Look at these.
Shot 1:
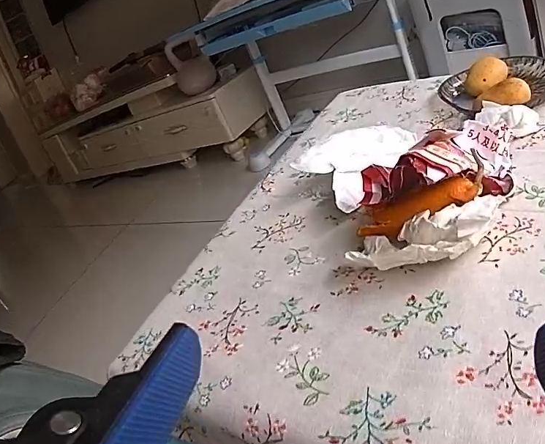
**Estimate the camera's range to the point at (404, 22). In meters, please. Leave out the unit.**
1.34

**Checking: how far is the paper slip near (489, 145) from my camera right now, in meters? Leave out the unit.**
0.31

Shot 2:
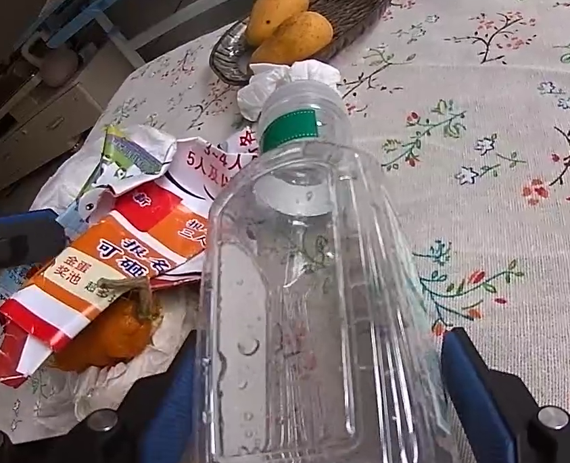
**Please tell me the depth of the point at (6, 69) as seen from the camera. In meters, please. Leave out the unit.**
1.51

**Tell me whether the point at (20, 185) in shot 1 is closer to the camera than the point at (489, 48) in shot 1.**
Nope.

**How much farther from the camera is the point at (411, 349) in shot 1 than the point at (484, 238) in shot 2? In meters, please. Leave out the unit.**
0.10

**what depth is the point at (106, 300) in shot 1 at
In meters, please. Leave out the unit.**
1.41

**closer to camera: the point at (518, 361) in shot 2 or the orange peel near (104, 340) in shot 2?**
point at (518, 361) in shot 2

